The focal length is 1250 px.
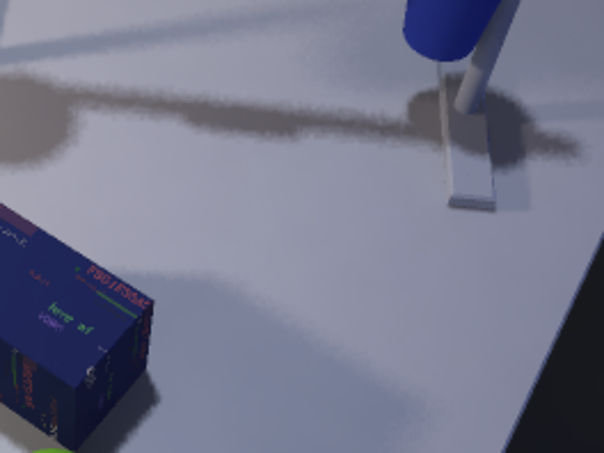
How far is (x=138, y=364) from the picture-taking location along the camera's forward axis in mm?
706

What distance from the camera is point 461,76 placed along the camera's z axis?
0.891 metres

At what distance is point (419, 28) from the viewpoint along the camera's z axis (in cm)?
79.7

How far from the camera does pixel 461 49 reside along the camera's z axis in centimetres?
80.5

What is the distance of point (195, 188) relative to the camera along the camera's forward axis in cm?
81.1

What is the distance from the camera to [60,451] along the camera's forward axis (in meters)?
0.633

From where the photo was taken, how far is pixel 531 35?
3.102ft

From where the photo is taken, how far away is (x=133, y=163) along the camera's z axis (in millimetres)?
815

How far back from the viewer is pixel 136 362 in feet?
2.293
